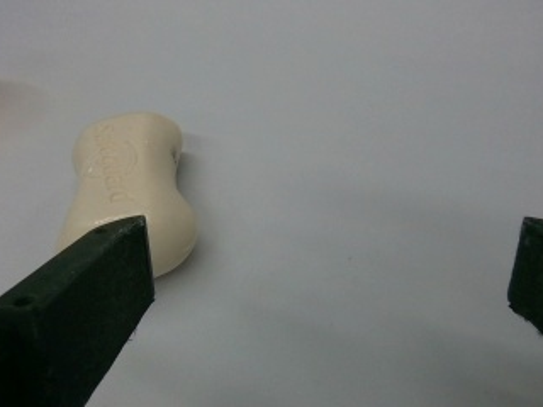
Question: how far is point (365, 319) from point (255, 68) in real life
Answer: 18.6 cm

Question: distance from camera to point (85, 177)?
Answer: 14.8 cm

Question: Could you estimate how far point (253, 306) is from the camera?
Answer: 12.8 cm

